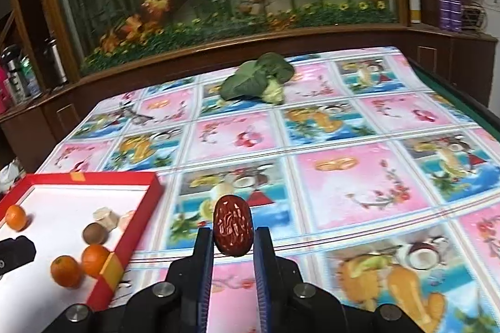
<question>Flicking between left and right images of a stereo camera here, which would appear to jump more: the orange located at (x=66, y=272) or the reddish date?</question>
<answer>the reddish date</answer>
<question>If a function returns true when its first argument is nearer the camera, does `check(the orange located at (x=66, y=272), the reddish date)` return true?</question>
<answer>no</answer>
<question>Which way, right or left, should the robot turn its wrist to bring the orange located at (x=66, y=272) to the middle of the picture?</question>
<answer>left</answer>
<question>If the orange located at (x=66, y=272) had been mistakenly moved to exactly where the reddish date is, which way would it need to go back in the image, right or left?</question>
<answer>left</answer>
